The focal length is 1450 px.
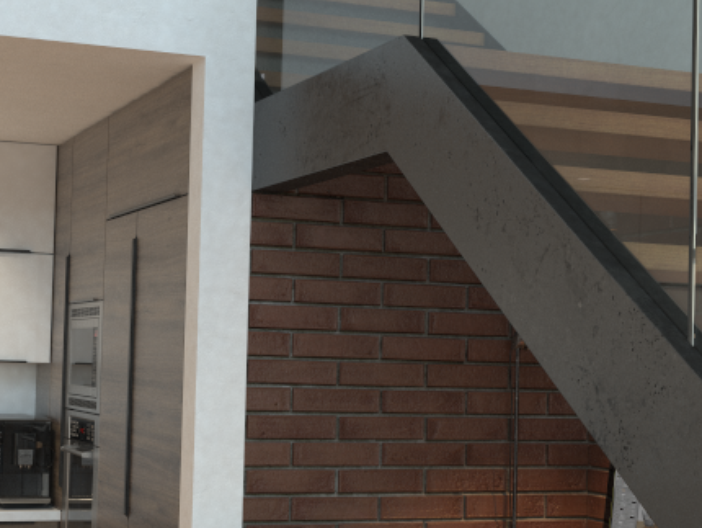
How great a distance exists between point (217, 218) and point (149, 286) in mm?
581

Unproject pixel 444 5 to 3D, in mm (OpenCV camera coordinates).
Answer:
(213, -590, 3350)

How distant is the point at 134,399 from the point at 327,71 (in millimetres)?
1576

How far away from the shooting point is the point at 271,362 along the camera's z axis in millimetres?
4381

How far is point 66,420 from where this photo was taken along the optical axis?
19.3ft

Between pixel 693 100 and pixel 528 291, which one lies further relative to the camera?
pixel 528 291

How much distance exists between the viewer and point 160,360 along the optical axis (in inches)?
183

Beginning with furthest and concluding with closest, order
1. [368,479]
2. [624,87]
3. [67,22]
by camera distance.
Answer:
[368,479], [67,22], [624,87]

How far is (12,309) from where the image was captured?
6.13 metres

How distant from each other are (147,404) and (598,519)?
1525 mm

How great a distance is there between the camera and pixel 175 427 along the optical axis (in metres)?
4.45

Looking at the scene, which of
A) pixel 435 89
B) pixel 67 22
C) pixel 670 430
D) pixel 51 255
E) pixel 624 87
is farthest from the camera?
pixel 51 255

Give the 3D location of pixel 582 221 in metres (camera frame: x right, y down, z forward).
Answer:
(0.44, -0.08, 2.77)

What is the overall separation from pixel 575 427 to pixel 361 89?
1667 mm

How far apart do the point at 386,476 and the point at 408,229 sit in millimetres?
779

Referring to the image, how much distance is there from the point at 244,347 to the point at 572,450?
1194 mm

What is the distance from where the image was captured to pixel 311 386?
4.44 metres

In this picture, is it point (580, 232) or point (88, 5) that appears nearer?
point (580, 232)

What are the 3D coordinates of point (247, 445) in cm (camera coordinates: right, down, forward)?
(-31, 55, 434)

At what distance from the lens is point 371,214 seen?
14.9 ft

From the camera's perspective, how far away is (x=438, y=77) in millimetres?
3265

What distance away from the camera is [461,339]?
4.65 meters
